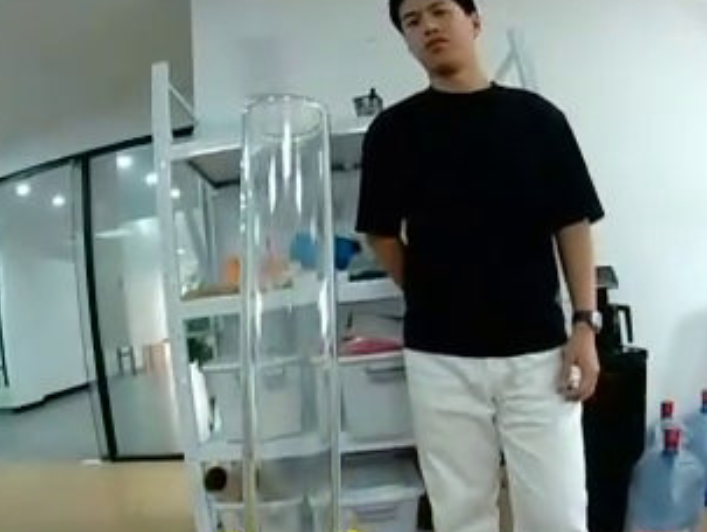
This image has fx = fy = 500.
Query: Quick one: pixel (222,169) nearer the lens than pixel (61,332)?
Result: Yep
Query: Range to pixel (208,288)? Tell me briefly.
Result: Pixel (208,288) sits 4.5 ft from the camera.
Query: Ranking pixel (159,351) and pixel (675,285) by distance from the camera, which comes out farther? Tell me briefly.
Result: As for pixel (159,351) and pixel (675,285), the farther away is pixel (159,351).
